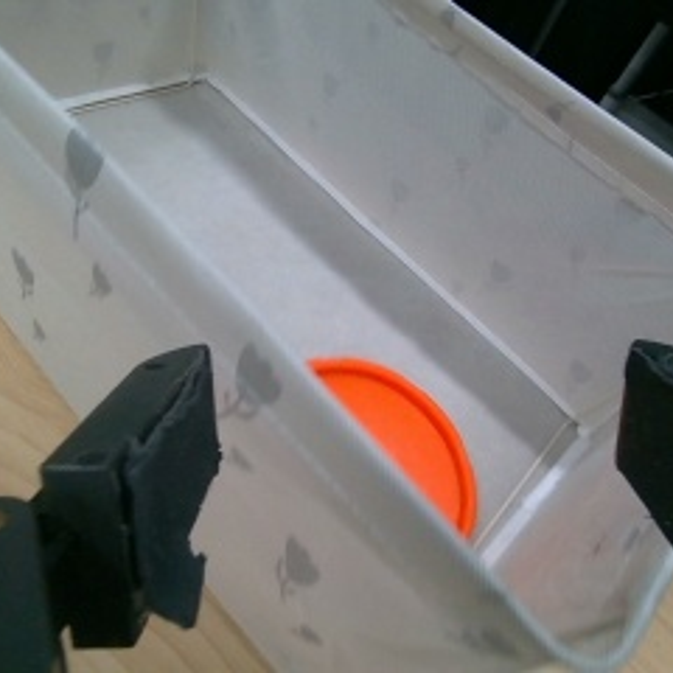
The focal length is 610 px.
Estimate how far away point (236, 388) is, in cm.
18.6
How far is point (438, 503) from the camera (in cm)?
33.4
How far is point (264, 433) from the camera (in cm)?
18.5
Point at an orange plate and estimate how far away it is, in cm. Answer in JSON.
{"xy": [393, 408], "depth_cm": 36.2}
